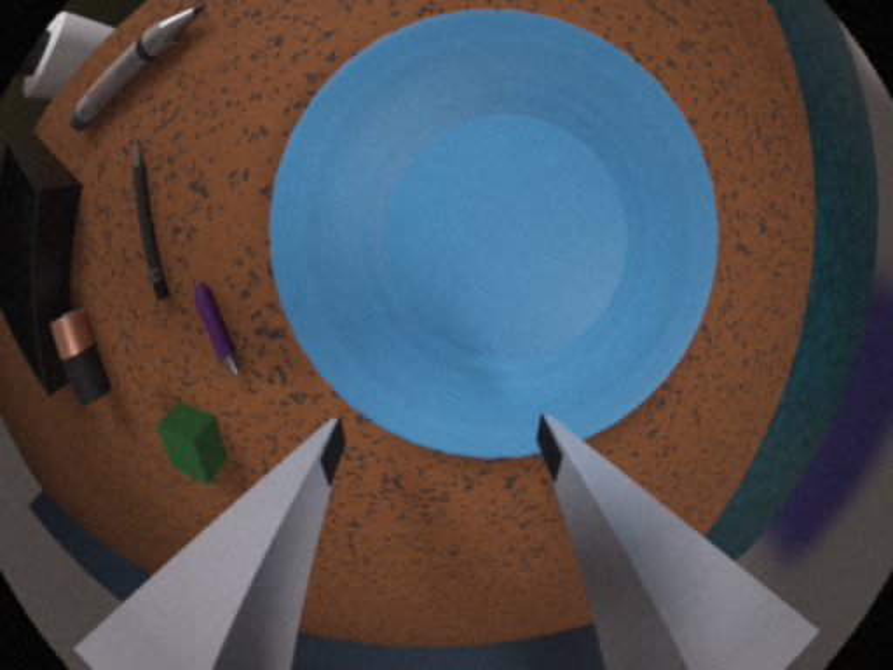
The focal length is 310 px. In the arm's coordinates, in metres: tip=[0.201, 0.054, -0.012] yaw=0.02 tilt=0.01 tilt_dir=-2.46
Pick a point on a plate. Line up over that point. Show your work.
Plate: pixel (492, 231)
Where the gripper would land: (440, 410)
Offset right in the image ≈ 0.019 m
Offset up in the image ≈ 0.067 m
Image right, in the arm's axes = (cos(yaw), sin(yaw)) = (cos(0.02), sin(0.02)) = (1.000, 0.020)
Image up, in the arm's axes = (-sin(yaw), cos(yaw)) = (-0.020, 1.000)
Move = offset right * image right + offset up * image up = 0.019 * (1.000, 0.020) + 0.067 * (-0.020, 1.000) = (0.018, 0.067) m
Target = tip + move = (0.201, 0.054) + (0.018, 0.067) = (0.219, 0.121) m
Distance to move = sqrt(0.018^2 + 0.067^2) = 0.069 m
Lined up to begin with (within 0.02 m)? 0.069 >= 0.02, so no
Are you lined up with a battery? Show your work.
Battery: pixel (96, 367)
Where the gripper would land: (440, 410)
Offset right in the image ≈ -0.237 m
Offset up in the image ≈ 0.010 m
Image right, in the arm's axes = (cos(yaw), sin(yaw)) = (cos(0.02), sin(0.02)) = (1.000, 0.020)
Image up, in the arm's axes = (-sin(yaw), cos(yaw)) = (-0.020, 1.000)
Move = offset right * image right + offset up * image up = -0.237 * (1.000, 0.020) + 0.010 * (-0.020, 1.000) = (-0.237, 0.005) m
Target = tip + move = (0.201, 0.054) + (-0.237, 0.005) = (-0.036, 0.059) m
Distance to move = sqrt((-0.237)^2 + 0.005^2) = 0.237 m
Lined up (within 0.02 m)? 0.237 >= 0.02, so no
